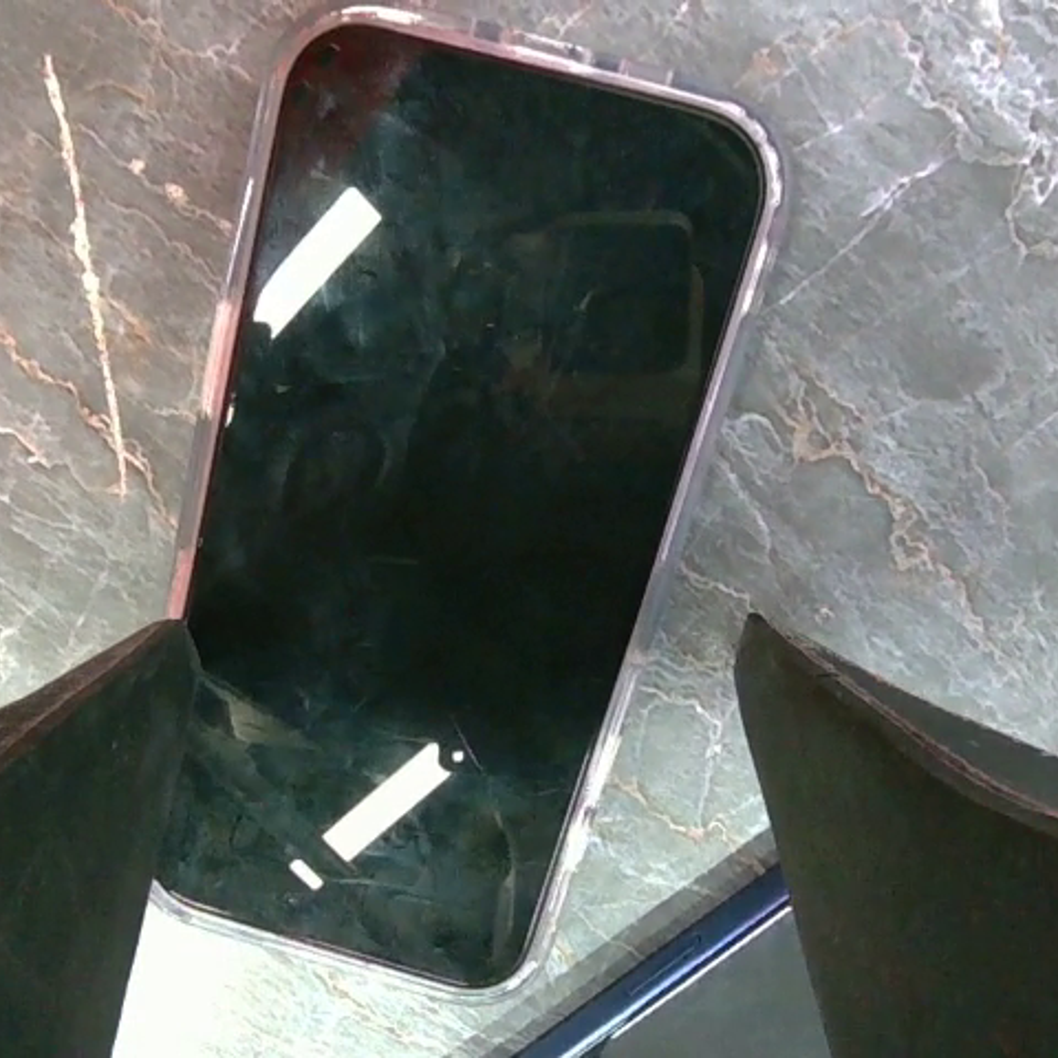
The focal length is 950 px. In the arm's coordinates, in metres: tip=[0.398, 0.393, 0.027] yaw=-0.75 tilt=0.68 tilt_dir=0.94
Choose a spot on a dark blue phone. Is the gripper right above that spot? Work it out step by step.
Dark blue phone: pixel (717, 992)
Where the gripper would land: (467, 630)
Error right in the image ≈ 0.044 m
Error up in the image ≈ -0.070 m
Image right, in the arm's axes = (cos(yaw), sin(yaw)) = (cos(-0.75), sin(-0.75)) = (0.732, -0.682)
Image up, in the arm's axes = (-sin(yaw), cos(yaw)) = (0.682, 0.732)
Move = error right × image right + error up × image up = 0.044 × (0.732, -0.682) + (-0.070) × (0.682, 0.732) = (-0.016, -0.081) m
Goal = tip + move = (0.398, 0.393) + (-0.016, -0.081) = (0.382, 0.312) m
Distance to move = √((-0.016)² + (-0.081)²) = 0.083 m
Lined up (within 0.02 m)? 0.083 ≥ 0.02, so no
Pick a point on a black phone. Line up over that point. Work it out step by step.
Black phone: pixel (510, 214)
Where the gripper would land: (467, 630)
Error right in the image ≈ 0.007 m
Error up in the image ≈ 0.065 m
Image right, in the arm's axes = (cos(yaw), sin(yaw)) = (cos(-0.75), sin(-0.75)) = (0.732, -0.682)
Image up, in the arm's axes = (-sin(yaw), cos(yaw)) = (0.682, 0.732)
Move = error right × image right + error up × image up = 0.007 × (0.732, -0.682) + 0.065 × (0.682, 0.732) = (0.049, 0.043) m
Goal = tip + move = (0.398, 0.393) + (0.049, 0.043) = (0.447, 0.436) m
Distance to move = √(0.049² + 0.043²) = 0.065 m
Lined up before moving (within 0.02 m)? 0.065 ≥ 0.02, so no
